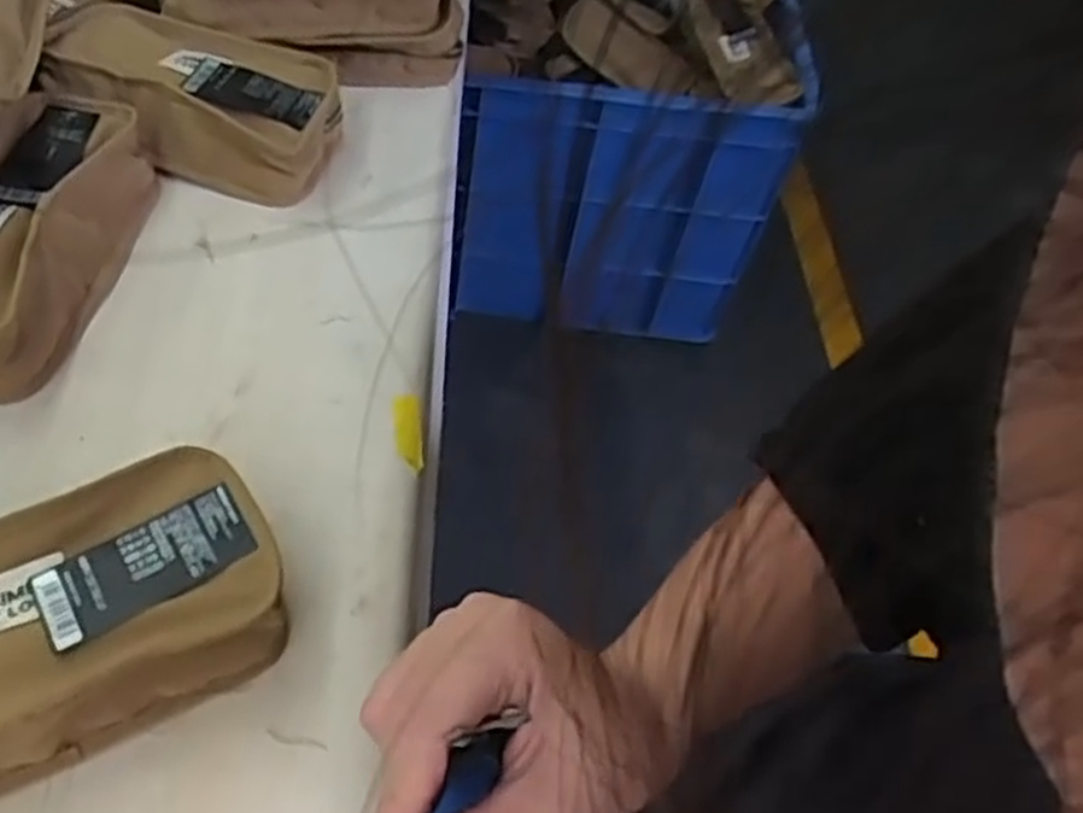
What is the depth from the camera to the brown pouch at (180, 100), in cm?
60.0
